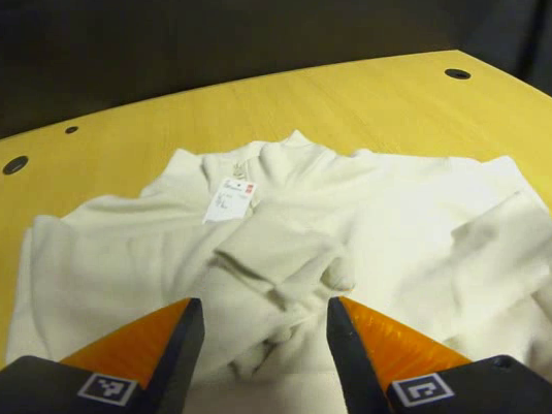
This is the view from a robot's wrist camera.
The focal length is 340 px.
Q: Point to the garment, then give the depth in meters.
A: [103, 275], 0.263 m
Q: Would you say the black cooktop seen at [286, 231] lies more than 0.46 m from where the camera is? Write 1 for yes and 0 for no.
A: I can't spot any black cooktop.
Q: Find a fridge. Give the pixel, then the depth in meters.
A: I can't spot any fridge.
